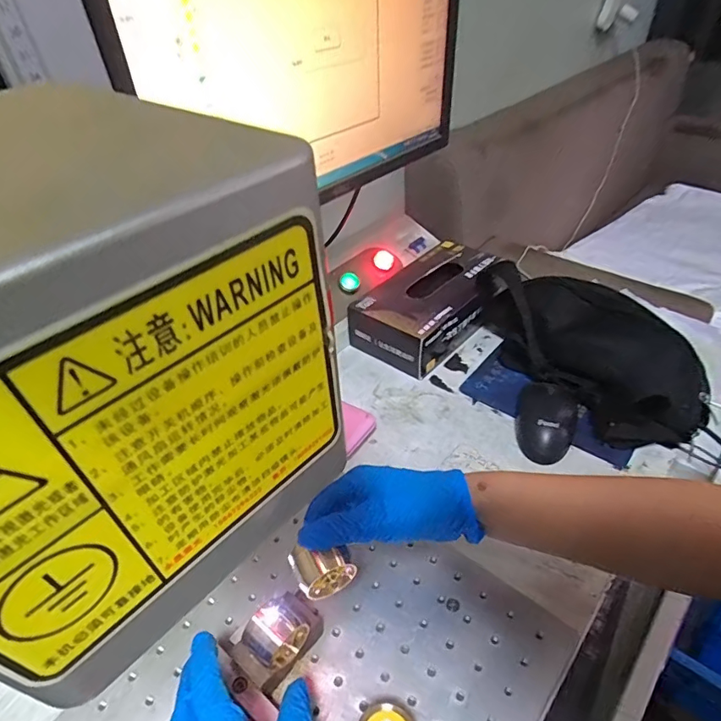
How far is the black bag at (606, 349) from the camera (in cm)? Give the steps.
Edge pixels: (502, 362), (702, 363)
Physical size ≈ 23.6 cm
Apparent size = √((702 − 502)² + (363 − 362)²) = 200 px
Focal length ≈ 480 px
Distance = focal length × physical size / apparent size = 480 × 23.6 / 200 = 56.6 cm
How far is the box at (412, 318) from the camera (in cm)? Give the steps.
Edge pixels: (368, 355), (487, 253)
Physical size ≈ 21.7 cm
Apparent size = √((487 − 368)² + (355 − 253)²) = 157 px
Distance = focal length × physical size / apparent size = 480 × 21.7 / 157 = 66.3 cm
